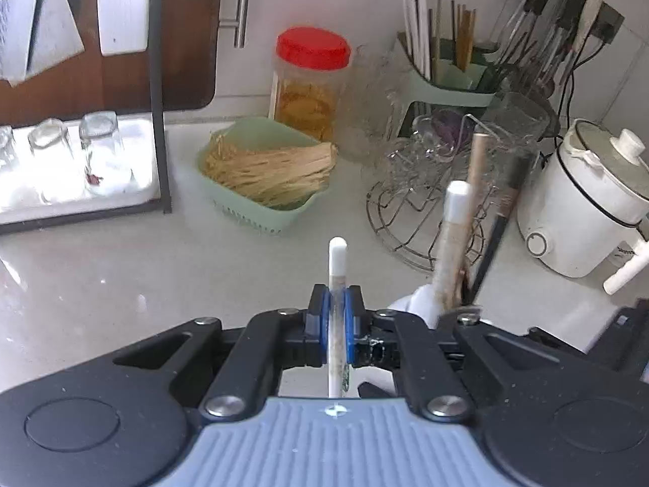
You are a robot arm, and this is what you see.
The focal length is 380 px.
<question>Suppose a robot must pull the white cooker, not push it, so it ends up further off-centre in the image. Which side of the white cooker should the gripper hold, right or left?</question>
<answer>right</answer>
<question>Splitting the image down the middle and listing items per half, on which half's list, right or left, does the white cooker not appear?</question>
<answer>left</answer>
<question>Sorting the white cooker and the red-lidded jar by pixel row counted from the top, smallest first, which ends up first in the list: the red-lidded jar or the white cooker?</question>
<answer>the red-lidded jar</answer>
